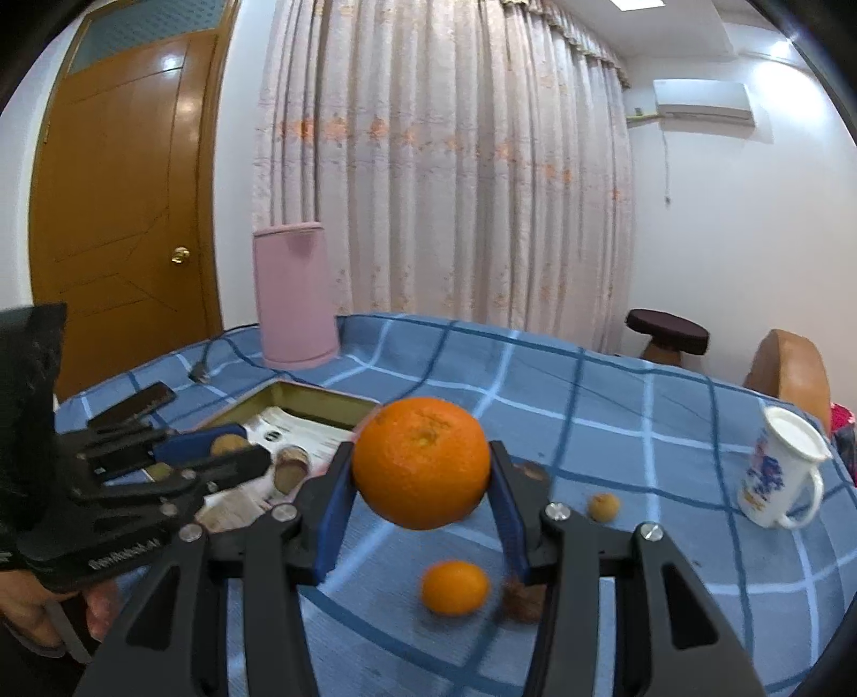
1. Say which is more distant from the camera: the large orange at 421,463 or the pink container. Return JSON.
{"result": "pink container"}
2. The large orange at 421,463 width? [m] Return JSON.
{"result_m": 0.042}
